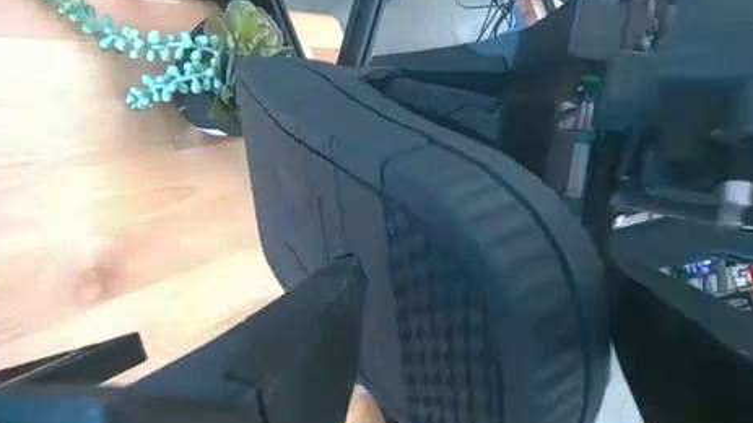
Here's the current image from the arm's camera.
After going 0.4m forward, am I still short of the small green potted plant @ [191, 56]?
no
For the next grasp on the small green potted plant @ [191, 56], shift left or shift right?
Left.
